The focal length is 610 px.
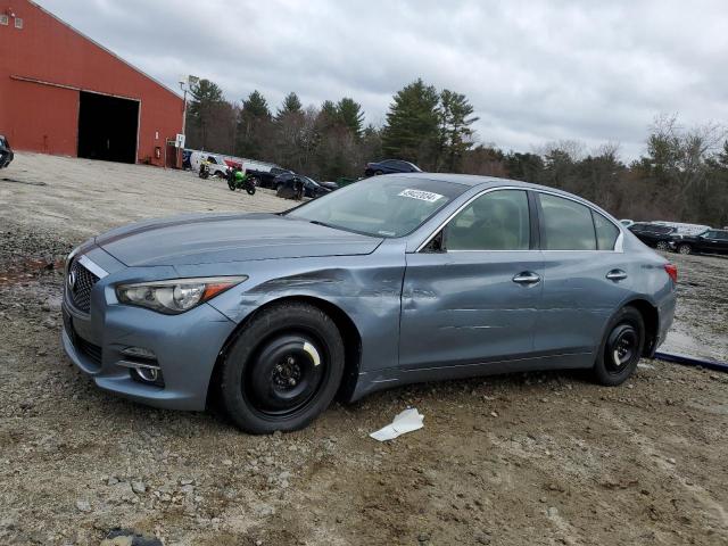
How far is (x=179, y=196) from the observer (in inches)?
780

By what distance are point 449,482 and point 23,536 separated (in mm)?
1947

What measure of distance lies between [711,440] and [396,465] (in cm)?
244

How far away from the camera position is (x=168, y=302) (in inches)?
120

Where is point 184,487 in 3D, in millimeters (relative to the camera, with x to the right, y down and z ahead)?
(-827, 990, 2836)

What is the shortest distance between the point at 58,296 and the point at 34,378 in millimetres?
2035

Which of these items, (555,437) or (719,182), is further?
(719,182)

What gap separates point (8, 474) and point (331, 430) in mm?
1649

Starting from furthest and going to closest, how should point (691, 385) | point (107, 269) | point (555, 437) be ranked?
point (691, 385) → point (555, 437) → point (107, 269)

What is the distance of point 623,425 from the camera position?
14.2ft

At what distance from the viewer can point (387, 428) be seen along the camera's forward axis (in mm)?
3748

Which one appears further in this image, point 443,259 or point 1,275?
point 1,275

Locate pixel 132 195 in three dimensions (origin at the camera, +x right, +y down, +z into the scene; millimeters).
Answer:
(-6685, -2250, 17734)

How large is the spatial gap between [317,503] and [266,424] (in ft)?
2.06

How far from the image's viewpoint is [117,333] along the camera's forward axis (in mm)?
3055

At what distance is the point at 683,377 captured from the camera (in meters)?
5.79

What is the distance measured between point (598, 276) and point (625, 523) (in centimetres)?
213

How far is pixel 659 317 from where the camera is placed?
17.4 ft

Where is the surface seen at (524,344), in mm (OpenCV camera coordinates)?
(1122, 496, 4281)

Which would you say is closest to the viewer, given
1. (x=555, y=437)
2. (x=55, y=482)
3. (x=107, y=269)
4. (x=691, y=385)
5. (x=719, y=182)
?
(x=55, y=482)

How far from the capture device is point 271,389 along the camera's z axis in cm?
330

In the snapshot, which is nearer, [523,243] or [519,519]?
[519,519]

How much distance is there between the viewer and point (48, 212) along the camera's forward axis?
1112cm
